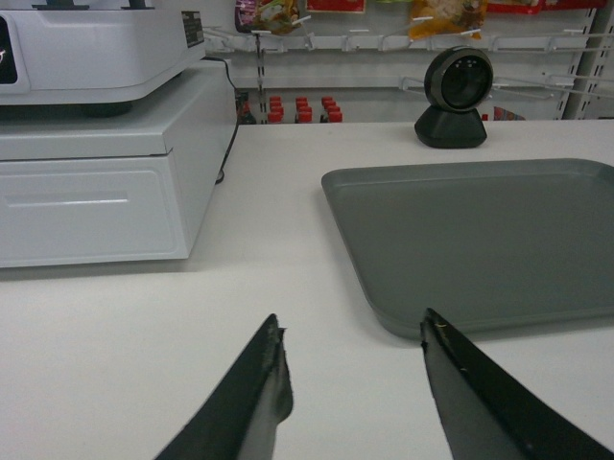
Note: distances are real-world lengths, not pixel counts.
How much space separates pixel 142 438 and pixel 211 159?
287 mm

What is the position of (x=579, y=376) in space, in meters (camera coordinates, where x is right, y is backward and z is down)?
(0.155, -0.218, 0.080)

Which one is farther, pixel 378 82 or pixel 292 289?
pixel 378 82

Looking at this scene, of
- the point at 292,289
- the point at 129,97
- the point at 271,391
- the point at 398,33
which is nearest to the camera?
the point at 271,391

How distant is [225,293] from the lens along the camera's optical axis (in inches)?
11.26

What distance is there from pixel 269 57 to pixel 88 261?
956 mm

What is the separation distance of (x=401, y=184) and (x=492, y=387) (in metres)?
0.392

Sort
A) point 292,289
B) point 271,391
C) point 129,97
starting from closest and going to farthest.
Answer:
1. point 271,391
2. point 129,97
3. point 292,289

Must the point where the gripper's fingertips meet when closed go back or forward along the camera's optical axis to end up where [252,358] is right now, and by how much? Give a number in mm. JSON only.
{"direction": "back", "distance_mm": 21}

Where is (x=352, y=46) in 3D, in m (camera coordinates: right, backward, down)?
(0.114, -1.061, -0.533)

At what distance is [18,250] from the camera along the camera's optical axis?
0.281 m

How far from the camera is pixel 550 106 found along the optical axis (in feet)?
3.843

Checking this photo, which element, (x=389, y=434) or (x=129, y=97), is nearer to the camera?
(x=389, y=434)

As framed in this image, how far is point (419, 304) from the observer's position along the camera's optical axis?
271 mm

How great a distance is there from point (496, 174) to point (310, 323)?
335mm

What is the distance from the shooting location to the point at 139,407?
20.4cm

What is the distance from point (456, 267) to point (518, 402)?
254 millimetres

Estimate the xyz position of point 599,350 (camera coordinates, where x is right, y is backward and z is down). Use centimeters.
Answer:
(17.8, -23.4, 7.0)

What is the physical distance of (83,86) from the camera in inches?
9.17

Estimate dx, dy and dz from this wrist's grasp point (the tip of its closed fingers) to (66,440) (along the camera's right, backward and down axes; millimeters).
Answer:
(-129, -89, 78)

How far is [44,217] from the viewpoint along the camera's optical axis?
26.9 centimetres

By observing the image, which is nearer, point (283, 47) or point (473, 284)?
point (473, 284)

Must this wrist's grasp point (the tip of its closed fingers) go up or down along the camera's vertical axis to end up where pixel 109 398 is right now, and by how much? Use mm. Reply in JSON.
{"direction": "down", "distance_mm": 65}

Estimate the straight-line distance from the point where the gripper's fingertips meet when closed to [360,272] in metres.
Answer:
0.174

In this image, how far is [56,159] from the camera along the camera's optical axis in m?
0.250

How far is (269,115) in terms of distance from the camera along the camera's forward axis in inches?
35.35

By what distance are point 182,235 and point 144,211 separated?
0.105 feet
